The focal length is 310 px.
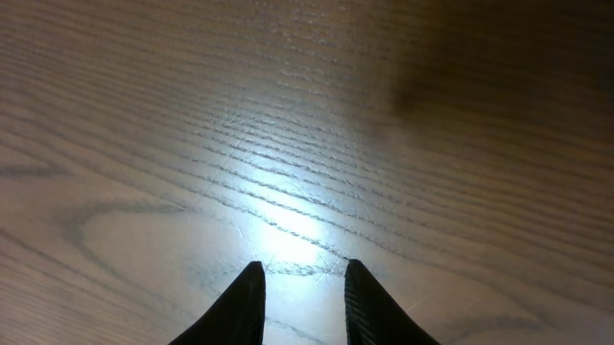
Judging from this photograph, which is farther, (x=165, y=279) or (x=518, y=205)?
(x=165, y=279)

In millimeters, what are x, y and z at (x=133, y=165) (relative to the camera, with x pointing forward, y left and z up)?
(176, 97, 3)

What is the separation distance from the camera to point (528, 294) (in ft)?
0.50

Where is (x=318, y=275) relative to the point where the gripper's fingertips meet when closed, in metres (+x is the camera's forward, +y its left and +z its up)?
(0.080, -0.008, -0.024)

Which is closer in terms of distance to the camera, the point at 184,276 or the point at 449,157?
the point at 449,157

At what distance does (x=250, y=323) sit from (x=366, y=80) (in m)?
0.11

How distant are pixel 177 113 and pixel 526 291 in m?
0.20

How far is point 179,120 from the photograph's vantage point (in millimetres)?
162

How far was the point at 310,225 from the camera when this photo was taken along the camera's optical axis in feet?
0.54

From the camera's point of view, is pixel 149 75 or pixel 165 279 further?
pixel 165 279

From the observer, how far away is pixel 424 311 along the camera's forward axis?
168 millimetres

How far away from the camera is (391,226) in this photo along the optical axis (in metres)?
0.16

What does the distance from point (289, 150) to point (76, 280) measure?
18.8 centimetres

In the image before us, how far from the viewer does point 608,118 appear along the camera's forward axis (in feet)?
0.40

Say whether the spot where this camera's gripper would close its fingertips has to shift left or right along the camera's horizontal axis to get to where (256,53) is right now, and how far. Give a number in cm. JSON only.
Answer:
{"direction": "left", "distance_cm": 2.2}

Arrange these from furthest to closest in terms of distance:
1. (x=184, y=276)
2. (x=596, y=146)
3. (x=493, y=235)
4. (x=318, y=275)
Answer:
1. (x=184, y=276)
2. (x=318, y=275)
3. (x=493, y=235)
4. (x=596, y=146)

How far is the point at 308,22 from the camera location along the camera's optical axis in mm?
134

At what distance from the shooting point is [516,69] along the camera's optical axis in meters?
0.12

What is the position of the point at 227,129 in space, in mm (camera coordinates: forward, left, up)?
(158, 39, 21)

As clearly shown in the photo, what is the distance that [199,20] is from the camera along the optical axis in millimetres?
143

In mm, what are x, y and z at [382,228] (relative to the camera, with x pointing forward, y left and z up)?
(158, -40, -29)

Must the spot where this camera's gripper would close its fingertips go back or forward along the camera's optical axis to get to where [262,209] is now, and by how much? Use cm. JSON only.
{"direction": "forward", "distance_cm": 7.4}

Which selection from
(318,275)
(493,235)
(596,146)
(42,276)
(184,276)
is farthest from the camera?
(42,276)

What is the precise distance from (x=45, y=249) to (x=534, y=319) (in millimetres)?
303

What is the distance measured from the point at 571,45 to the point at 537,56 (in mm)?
11

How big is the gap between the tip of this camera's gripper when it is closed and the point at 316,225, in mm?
71
